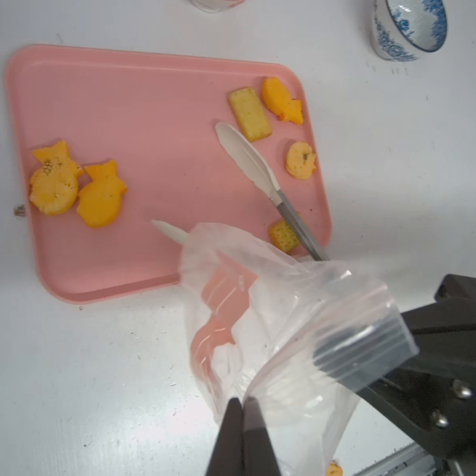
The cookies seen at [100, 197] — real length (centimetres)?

close to 6.4 cm

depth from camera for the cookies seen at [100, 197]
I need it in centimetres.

Estimated at 24.3 cm.

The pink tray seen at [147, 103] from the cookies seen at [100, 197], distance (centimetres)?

I'd say 11.7 cm.

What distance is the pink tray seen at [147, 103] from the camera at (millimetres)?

I'd say 287 mm.

